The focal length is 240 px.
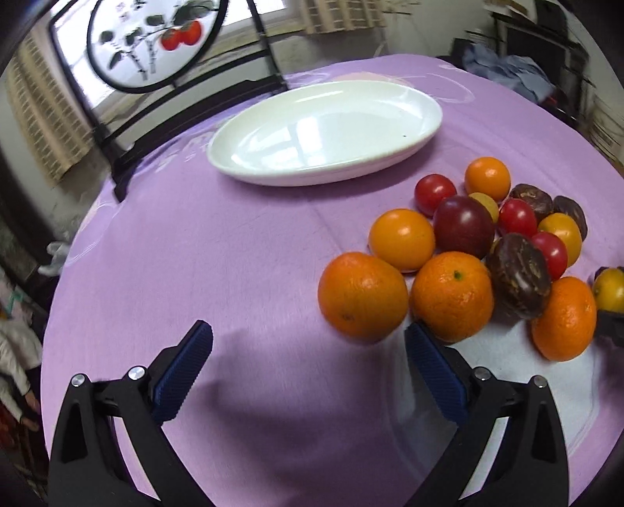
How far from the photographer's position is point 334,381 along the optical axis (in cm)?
10.7

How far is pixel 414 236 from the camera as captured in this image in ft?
0.36

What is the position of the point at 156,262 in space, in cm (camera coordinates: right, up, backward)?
(-13.8, -0.5, -18.6)

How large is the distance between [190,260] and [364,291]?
5.72 inches

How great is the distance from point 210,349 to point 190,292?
66mm

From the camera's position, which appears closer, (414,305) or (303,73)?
(414,305)

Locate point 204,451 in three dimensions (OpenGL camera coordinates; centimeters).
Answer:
(-5.8, -11.0, -9.3)

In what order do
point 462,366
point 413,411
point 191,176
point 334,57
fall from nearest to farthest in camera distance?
point 462,366 < point 413,411 < point 191,176 < point 334,57

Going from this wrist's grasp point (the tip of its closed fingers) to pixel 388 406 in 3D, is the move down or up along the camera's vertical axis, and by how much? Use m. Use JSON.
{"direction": "down", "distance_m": 0.036}

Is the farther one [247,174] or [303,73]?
[303,73]

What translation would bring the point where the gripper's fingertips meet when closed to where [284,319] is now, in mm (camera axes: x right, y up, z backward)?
(-13, -1, -2)

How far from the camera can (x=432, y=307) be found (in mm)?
92

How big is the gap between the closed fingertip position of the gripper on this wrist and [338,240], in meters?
0.06

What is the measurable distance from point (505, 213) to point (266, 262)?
16.5 cm

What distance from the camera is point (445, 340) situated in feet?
0.31

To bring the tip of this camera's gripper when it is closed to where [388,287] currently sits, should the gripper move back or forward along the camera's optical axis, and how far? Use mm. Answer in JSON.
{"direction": "back", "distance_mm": 37}

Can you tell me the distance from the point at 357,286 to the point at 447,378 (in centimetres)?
5.1

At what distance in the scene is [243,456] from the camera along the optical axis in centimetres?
9.0

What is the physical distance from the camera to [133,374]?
0.06 metres

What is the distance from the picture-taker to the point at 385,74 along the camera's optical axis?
334 mm

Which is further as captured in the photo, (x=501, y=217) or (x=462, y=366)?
(x=501, y=217)

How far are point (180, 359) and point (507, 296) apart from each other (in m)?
0.14

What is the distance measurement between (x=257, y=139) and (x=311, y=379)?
0.27 meters

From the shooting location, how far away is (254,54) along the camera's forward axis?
0.29 metres

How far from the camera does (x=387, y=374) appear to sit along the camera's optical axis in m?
0.10

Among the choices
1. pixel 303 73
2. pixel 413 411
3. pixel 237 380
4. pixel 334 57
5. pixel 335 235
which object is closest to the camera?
pixel 413 411

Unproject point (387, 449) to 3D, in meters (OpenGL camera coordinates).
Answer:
(0.037, -0.090, -0.080)
